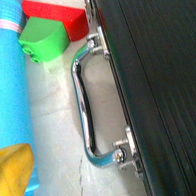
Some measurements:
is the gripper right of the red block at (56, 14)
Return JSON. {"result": true}
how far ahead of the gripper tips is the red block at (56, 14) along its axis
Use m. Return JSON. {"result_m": 0.119}
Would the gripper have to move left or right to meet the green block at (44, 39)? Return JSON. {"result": "left"}
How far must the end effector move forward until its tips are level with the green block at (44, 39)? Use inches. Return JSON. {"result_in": 3.8}
